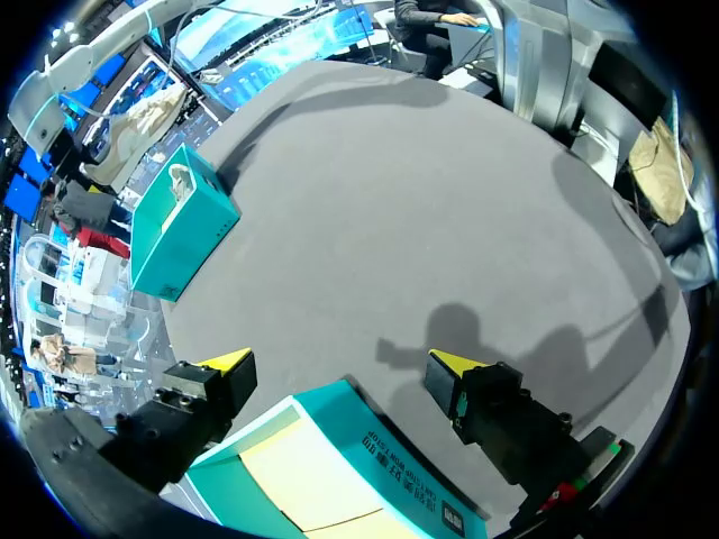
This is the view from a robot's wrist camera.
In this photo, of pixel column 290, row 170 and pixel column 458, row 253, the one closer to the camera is pixel column 458, row 253.
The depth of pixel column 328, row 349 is 339 millimetres.
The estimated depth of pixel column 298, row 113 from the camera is 564 millimetres.
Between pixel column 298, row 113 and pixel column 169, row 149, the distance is 5156 millimetres.
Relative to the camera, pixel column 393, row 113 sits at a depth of 448 millimetres.
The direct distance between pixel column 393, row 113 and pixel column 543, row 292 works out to 463 millimetres.
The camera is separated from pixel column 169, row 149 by 3451 millimetres.
